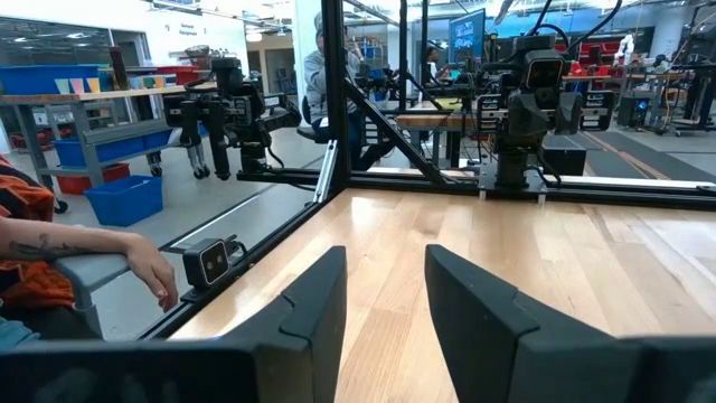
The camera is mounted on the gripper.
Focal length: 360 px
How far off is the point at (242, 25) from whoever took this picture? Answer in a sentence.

Looking through the camera, the point at (242, 25) is about 530.5 cm away.

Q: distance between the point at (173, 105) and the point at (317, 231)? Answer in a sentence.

Taking depth into account, the point at (173, 105) and the point at (317, 231) are 48.3 cm apart.

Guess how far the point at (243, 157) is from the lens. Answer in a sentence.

The photo places the point at (243, 157) at a depth of 93.0 cm.

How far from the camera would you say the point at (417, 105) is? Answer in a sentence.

The distance from the camera to the point at (417, 105) is 244.4 cm.

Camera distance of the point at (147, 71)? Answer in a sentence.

From the viewpoint of this photo, the point at (147, 71) is 350.8 cm away.

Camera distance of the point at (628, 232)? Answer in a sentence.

Along the camera's viewing axis, the point at (628, 232) is 55.8 cm out.

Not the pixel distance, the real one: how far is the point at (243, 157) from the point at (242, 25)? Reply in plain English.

Straight-line distance, the point at (243, 157) to the point at (242, 25): 522.5 cm.

